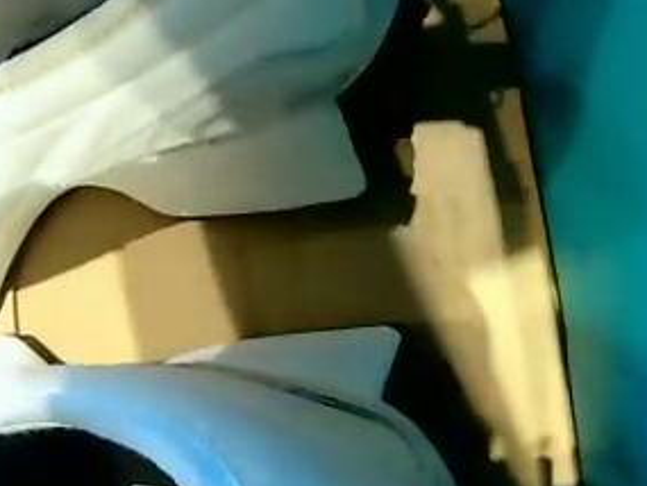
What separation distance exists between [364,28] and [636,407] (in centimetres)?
10.4

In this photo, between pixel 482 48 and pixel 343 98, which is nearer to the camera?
pixel 343 98

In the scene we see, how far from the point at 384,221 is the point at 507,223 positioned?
0.128 feet

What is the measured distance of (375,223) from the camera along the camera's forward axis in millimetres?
152

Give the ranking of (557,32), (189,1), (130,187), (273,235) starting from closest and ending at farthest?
(189,1)
(557,32)
(130,187)
(273,235)

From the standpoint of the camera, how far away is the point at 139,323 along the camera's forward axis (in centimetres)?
16.0

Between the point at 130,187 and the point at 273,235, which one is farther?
the point at 273,235

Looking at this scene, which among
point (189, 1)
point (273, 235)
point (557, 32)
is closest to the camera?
point (189, 1)

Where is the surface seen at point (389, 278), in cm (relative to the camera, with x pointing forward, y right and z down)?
(14.7, 2.0, 1.1)

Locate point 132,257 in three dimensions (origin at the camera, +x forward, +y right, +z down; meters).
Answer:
(0.166, -0.070, 0.003)

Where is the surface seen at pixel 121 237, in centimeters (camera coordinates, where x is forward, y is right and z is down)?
(16.8, -7.6, -0.5)

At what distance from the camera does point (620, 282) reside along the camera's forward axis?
0.092 metres

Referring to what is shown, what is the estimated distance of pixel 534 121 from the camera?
5.67 inches

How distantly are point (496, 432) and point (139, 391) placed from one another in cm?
10.9

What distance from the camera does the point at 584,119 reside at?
0.342ft

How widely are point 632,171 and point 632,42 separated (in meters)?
0.028

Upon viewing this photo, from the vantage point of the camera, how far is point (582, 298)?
0.383 ft

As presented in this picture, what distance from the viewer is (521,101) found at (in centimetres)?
15.2

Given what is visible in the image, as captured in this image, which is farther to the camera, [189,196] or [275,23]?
[189,196]

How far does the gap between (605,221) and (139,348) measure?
15.0 centimetres

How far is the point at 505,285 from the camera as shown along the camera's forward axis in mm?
141

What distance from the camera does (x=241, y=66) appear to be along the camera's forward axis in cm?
9.3

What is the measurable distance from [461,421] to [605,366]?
49 mm
